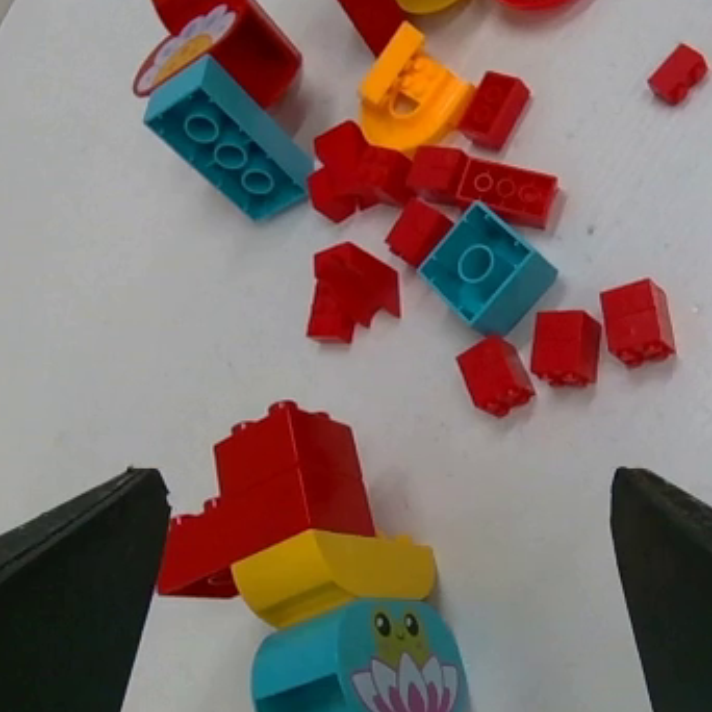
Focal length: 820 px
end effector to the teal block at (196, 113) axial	193 millimeters.
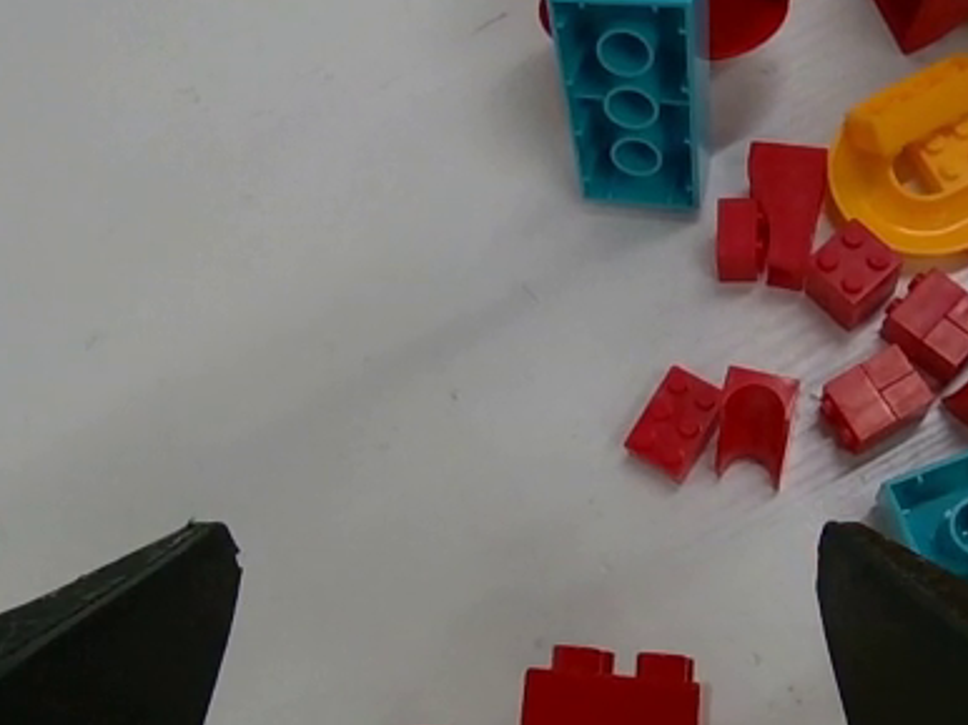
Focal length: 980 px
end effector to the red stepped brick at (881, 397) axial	65 millimeters.
